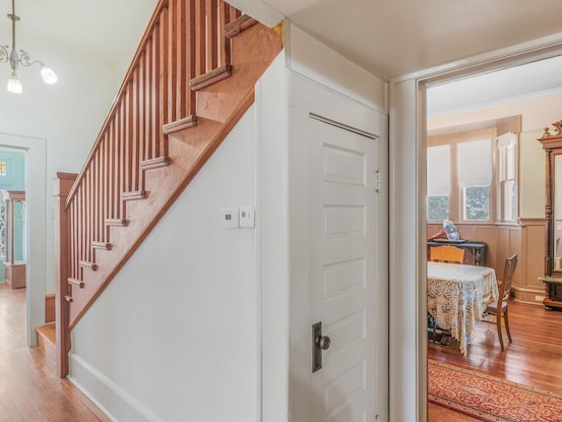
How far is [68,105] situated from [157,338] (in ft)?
11.2

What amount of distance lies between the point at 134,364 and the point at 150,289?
1.76ft

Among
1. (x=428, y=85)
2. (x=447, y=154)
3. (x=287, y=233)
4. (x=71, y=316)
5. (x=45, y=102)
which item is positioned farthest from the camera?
(x=447, y=154)

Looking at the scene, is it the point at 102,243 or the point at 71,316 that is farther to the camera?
the point at 71,316

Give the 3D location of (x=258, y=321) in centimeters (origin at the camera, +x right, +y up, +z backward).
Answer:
(-8, -41, -124)

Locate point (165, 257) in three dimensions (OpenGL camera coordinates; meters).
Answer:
(-0.64, -0.26, -1.85)

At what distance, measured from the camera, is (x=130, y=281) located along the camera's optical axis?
6.98ft

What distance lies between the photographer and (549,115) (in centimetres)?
492

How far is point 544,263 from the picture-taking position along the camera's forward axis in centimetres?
480

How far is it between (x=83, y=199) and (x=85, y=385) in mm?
1454

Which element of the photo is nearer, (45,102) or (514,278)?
(45,102)

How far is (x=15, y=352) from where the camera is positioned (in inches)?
132

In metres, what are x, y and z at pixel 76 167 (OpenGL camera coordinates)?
(-2.47, 0.52, -4.05)

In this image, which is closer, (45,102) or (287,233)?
(287,233)

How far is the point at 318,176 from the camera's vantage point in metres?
1.30

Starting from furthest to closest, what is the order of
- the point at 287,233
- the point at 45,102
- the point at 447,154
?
the point at 447,154 > the point at 45,102 > the point at 287,233

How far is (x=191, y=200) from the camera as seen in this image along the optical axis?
1687 millimetres

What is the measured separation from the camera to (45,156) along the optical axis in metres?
3.80

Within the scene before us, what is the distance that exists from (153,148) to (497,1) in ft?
5.45

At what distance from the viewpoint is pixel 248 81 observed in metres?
1.35

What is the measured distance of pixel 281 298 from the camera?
1.17 m

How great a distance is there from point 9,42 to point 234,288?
4.11 m

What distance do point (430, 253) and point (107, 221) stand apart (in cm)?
397
